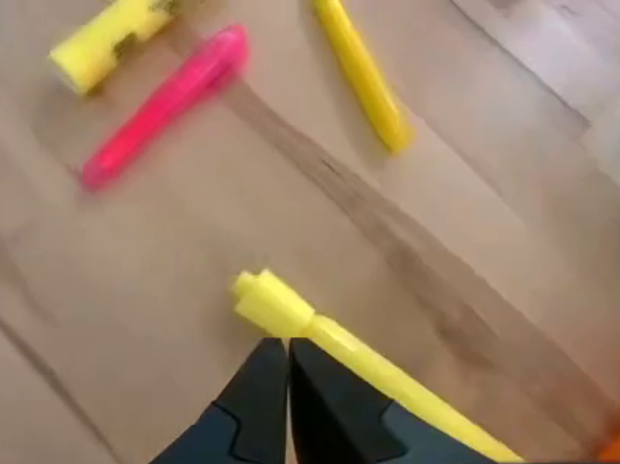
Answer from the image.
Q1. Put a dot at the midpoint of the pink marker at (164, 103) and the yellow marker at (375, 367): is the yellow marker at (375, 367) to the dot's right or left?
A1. Right

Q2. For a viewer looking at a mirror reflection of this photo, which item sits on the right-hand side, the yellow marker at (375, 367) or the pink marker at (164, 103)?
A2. The pink marker

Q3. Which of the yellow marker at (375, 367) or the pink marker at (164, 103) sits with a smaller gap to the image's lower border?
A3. The yellow marker

